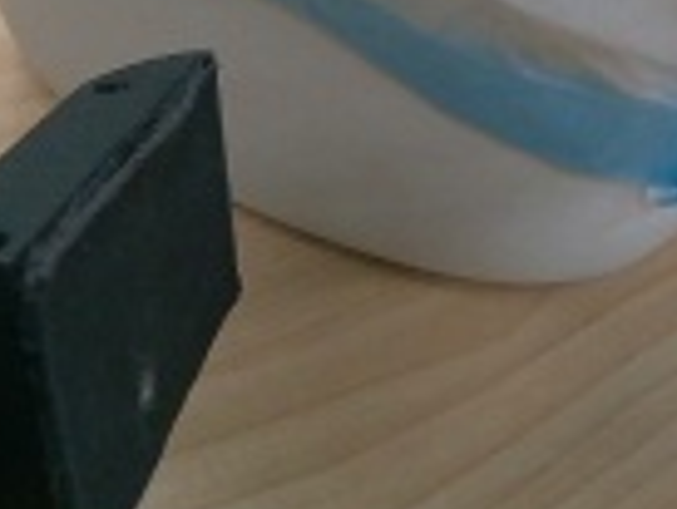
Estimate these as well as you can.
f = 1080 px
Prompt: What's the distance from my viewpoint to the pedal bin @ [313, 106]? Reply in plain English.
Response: Approximately 19 centimetres.

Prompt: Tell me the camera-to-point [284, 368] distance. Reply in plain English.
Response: 22 centimetres, roughly.

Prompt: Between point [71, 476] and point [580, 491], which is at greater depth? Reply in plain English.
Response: Point [580, 491] lies farther out.

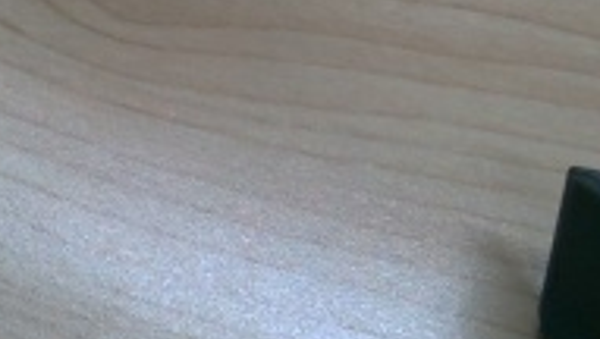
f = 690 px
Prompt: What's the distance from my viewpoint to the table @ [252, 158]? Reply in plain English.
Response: Approximately 11 centimetres.

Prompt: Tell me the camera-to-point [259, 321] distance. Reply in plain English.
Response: 10 centimetres, roughly.

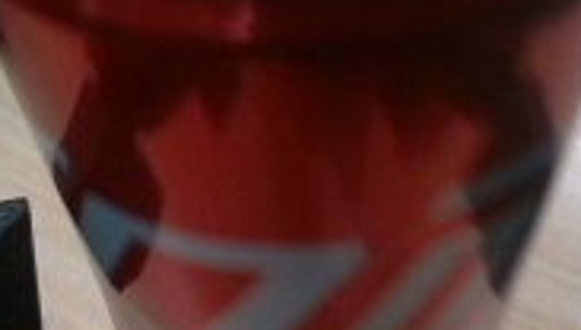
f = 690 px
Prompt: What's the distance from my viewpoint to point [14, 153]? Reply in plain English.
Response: Approximately 23 centimetres.

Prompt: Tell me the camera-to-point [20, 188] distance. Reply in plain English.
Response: 22 centimetres, roughly.

